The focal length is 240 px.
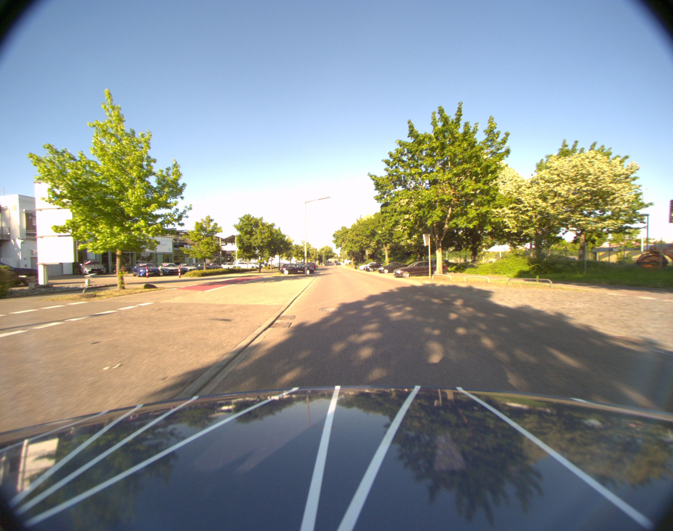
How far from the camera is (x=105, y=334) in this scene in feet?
17.8

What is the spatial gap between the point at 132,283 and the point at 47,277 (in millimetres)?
4771

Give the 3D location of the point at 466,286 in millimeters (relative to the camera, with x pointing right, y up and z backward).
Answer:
(7720, -1084, -14185)

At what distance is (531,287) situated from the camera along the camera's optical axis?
1228 centimetres

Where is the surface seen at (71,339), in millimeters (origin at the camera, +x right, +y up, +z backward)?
(-5723, -1523, -5068)

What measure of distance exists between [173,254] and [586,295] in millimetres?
50307

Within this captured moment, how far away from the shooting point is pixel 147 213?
1089cm

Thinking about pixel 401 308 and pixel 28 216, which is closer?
pixel 401 308

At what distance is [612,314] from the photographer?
6.78m

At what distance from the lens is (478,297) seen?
1052 centimetres

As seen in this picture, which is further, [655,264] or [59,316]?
[655,264]

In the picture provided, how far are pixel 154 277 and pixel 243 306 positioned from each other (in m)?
21.1

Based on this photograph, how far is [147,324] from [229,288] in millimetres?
8134

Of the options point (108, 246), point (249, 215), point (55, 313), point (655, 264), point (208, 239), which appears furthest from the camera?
point (249, 215)

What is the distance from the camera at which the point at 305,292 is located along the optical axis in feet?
43.2

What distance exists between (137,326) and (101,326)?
85 cm

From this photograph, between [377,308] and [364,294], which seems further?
[364,294]

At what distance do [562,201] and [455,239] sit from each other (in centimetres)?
1105

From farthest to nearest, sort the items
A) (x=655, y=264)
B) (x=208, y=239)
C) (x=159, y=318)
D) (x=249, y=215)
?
1. (x=249, y=215)
2. (x=208, y=239)
3. (x=655, y=264)
4. (x=159, y=318)

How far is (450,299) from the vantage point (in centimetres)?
1040

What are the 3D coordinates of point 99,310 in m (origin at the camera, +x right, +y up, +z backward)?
(-7.88, -1.39, -7.82)

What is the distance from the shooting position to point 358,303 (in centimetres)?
957

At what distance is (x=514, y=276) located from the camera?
18032mm
